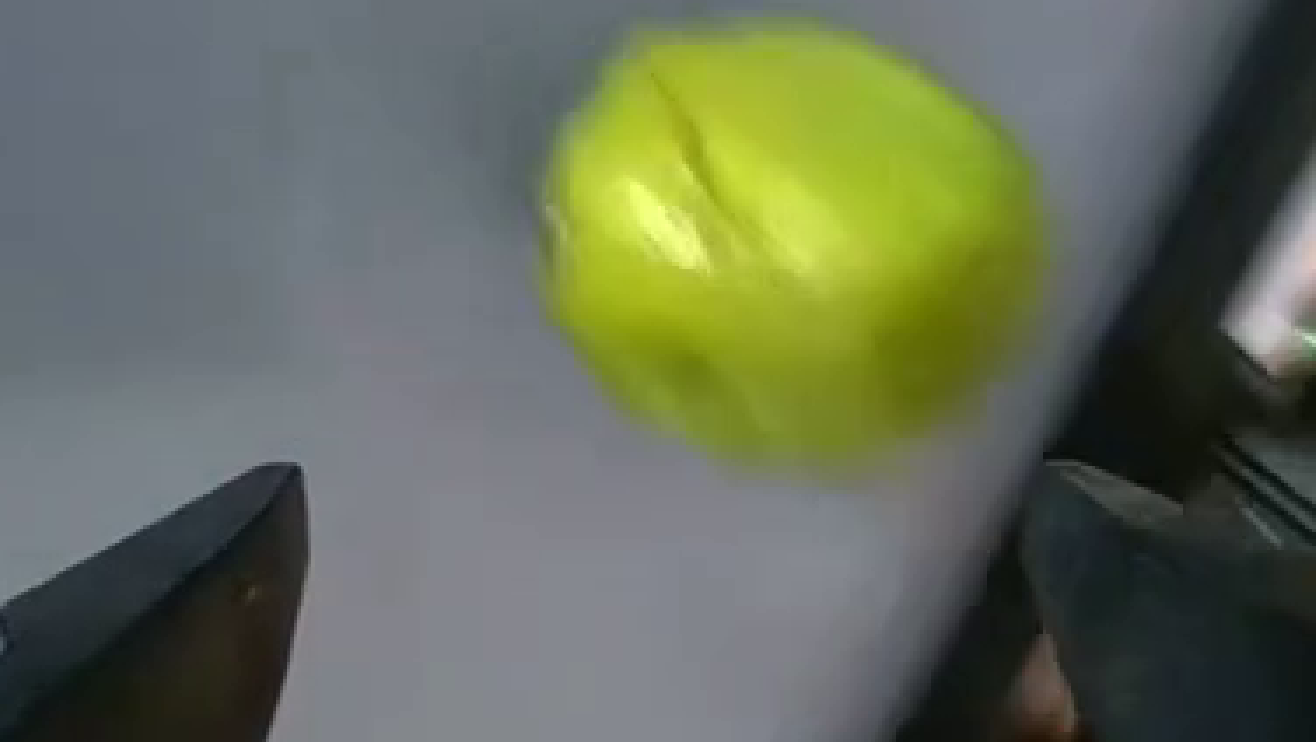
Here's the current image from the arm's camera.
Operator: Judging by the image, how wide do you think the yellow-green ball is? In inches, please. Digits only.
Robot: 2.2
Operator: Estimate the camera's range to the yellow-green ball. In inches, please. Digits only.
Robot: 4.5
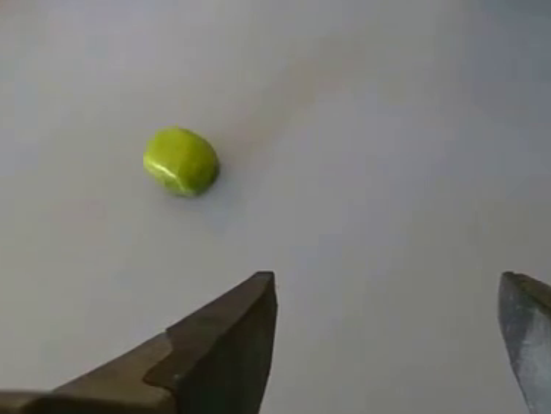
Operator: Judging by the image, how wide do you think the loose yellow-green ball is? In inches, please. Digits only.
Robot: 2.0
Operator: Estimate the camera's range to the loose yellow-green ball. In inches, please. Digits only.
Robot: 13.1
